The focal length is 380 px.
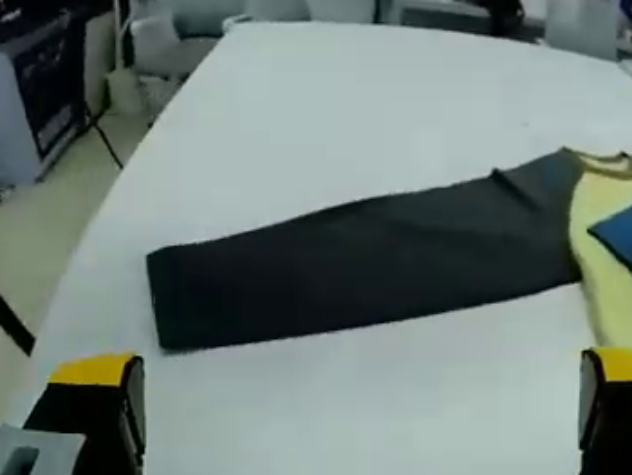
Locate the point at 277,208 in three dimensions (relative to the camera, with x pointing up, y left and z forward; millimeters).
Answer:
(23, 32, 315)

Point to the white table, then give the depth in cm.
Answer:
(372,98), 49.5 cm

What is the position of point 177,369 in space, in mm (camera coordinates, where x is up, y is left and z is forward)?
(-78, 82, 206)

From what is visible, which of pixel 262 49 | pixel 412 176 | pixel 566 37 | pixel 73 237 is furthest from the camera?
pixel 566 37

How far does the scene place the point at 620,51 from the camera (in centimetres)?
173.9

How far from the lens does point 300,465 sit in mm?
167

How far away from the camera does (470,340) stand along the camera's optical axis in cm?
21.8

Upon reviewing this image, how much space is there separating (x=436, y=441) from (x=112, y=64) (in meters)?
2.568

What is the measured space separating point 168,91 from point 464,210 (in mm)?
2044

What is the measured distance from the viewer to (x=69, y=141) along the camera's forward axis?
5.932 feet

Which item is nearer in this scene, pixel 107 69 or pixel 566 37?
pixel 566 37

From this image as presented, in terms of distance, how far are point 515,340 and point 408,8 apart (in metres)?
2.045

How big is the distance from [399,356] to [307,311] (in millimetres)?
63

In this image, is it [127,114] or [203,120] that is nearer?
[203,120]

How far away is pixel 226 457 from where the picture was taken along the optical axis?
0.168 meters

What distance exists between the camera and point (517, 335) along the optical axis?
0.218 metres

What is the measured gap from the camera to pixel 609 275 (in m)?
0.243

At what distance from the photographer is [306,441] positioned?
177 mm
